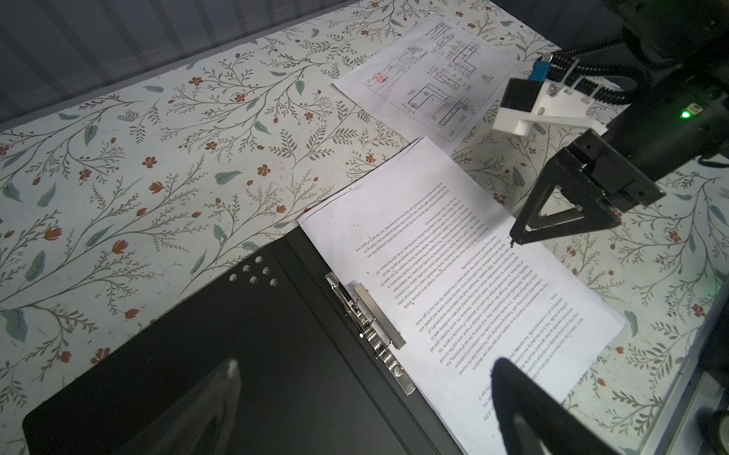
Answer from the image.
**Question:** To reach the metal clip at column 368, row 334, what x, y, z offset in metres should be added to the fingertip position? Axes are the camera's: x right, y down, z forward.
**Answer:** (0.004, 0.049, 0.164)

